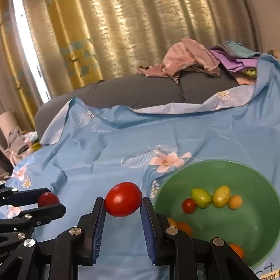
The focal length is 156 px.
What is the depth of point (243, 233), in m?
0.181
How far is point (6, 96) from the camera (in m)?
1.016
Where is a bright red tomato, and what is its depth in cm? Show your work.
Location: (123, 199)
Endpoints: (115, 185), (130, 214)
Apparent span = √((130 − 115)² + (214 − 185)²) = 33 px
True span ≈ 2.5 cm
Depth = focal length × true span ÷ apparent span = 156 × 2.5 ÷ 33 = 11.8 cm
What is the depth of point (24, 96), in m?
1.020
